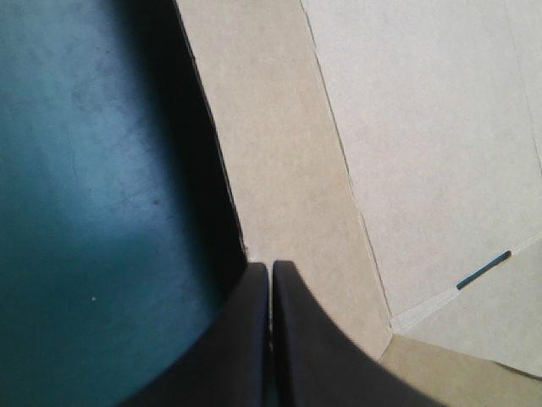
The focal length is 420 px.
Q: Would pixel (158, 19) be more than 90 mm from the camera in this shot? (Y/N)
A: Y
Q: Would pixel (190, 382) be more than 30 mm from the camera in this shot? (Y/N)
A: Y
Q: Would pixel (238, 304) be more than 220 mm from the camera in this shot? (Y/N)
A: N
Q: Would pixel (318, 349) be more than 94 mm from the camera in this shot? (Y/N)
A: N
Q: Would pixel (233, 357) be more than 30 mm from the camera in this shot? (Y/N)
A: Y
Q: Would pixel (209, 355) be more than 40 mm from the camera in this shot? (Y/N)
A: Y
